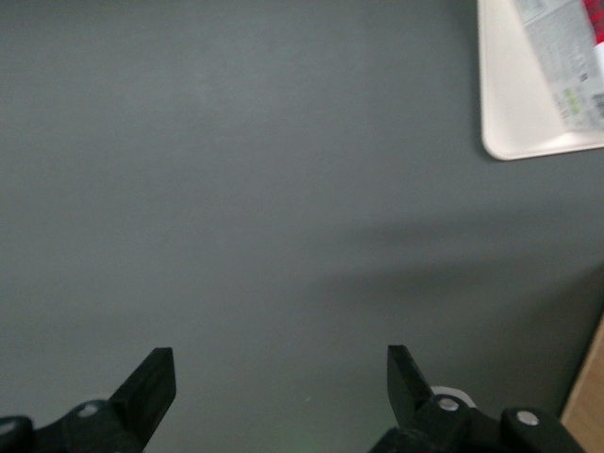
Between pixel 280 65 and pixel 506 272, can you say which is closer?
pixel 280 65

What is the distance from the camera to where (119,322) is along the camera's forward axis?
1.861ft

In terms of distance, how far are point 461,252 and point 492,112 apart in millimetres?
188

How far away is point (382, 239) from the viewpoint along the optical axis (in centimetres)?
51.3

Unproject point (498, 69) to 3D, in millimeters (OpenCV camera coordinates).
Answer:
(238, -199, 446)

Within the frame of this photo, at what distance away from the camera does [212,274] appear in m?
0.54

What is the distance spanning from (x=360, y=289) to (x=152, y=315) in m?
0.32

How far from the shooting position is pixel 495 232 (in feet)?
1.65

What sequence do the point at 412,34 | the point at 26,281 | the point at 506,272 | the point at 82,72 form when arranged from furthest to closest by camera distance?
1. the point at 26,281
2. the point at 506,272
3. the point at 82,72
4. the point at 412,34

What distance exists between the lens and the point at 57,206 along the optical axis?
0.52m

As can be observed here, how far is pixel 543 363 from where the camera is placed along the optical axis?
0.56 m

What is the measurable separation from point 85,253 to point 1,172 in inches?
6.17

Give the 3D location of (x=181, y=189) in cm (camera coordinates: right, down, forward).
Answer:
(-17.1, -5.9, 50.9)

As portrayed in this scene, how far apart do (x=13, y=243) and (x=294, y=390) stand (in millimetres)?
482

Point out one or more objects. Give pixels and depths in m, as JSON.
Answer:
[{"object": "tray", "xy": [510, 105], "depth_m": 0.455}]

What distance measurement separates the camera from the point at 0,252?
0.55m

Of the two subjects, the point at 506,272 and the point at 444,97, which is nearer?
the point at 444,97

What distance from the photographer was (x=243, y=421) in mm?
605
